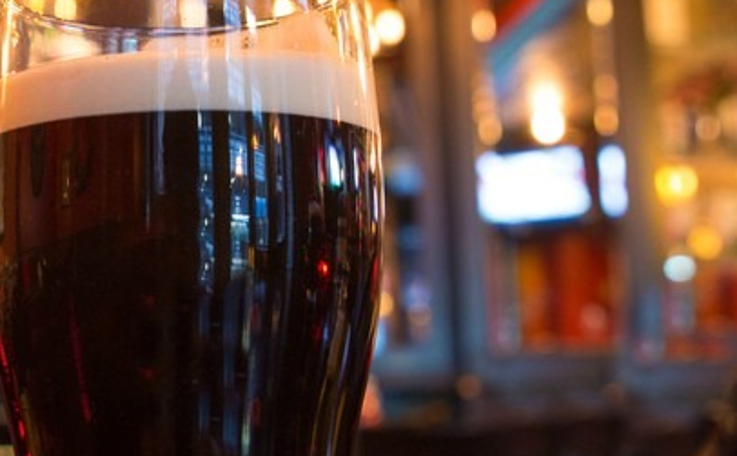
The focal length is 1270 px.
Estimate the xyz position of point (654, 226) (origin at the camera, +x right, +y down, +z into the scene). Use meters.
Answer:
(0.98, 0.00, 4.58)

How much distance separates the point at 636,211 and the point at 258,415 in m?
4.26

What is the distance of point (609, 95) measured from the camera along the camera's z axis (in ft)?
15.2

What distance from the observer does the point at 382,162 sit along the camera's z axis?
0.49m

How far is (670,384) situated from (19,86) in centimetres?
422

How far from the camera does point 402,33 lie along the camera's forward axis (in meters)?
4.73

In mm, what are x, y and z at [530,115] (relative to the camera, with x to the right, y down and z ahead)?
(571, -398, 4690)

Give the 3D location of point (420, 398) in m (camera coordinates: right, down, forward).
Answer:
(0.18, 0.59, 4.43)

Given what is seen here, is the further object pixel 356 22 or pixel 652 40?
pixel 652 40

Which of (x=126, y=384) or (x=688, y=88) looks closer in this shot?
(x=126, y=384)

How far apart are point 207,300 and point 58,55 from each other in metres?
0.11

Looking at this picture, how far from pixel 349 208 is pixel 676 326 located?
4.33 m

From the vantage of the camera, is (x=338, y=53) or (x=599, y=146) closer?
(x=338, y=53)

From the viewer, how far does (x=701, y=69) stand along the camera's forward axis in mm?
5009

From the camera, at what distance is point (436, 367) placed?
4.42 meters

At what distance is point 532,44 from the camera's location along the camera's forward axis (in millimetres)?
4783

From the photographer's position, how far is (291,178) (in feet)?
1.41

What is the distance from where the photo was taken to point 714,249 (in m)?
4.85

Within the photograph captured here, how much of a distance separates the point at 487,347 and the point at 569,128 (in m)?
0.86

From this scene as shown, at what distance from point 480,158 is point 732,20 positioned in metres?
1.21

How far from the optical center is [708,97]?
501cm
